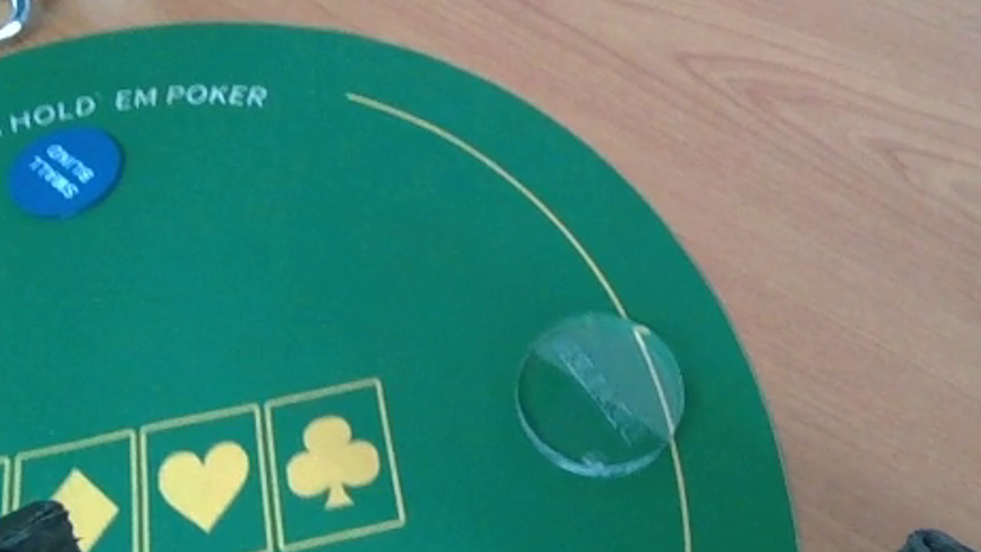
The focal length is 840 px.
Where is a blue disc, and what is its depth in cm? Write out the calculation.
Location: (65, 171)
Edges: (11, 172), (120, 172)
Span in the image = 120 - 11 = 109 px
Physical span ~ 4.9 cm
Depth = focal length * physical span / span in the image = 840 * 4.9 / 109 = 37.8 cm
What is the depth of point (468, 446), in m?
0.30
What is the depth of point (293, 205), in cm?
35.5
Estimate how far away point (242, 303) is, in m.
0.33
